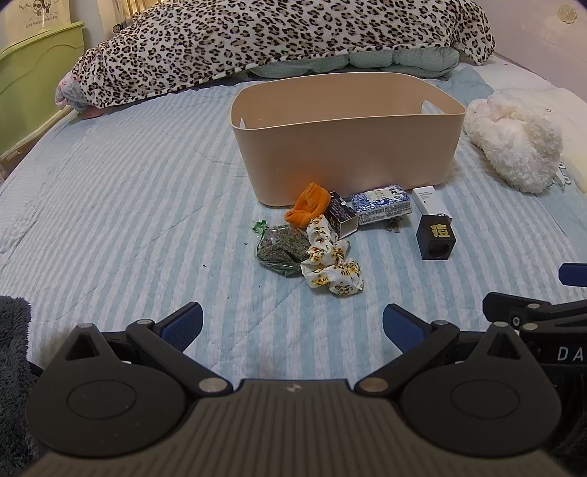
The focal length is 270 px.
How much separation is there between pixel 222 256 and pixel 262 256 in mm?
54

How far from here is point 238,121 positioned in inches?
12.96

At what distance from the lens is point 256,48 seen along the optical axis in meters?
0.628

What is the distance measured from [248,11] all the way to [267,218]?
0.642 meters

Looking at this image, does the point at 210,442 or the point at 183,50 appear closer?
the point at 210,442

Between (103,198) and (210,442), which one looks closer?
(210,442)

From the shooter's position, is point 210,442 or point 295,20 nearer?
point 210,442

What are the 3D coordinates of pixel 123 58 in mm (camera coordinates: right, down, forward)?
(-555, -583, 614)

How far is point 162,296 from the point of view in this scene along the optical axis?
26.6 centimetres

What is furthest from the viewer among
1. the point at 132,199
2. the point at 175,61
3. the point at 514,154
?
the point at 175,61

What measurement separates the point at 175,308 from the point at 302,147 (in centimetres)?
21.0

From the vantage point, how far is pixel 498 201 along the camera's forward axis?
1.055 ft

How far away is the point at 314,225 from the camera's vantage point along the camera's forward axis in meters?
0.273

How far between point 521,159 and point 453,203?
0.150 meters

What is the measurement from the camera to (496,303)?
125mm

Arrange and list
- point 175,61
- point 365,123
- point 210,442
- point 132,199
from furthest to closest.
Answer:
point 175,61 > point 132,199 > point 365,123 > point 210,442

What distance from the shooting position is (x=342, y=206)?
0.985 ft

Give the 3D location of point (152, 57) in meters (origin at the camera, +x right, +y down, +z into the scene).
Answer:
(-0.440, -0.559, 0.626)

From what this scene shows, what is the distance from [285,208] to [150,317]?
20.5 centimetres

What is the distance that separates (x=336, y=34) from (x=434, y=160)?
0.556 meters

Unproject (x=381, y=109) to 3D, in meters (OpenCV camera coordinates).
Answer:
(0.154, -0.228, 0.431)

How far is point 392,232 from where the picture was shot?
0.302 meters

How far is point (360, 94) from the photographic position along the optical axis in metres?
0.412
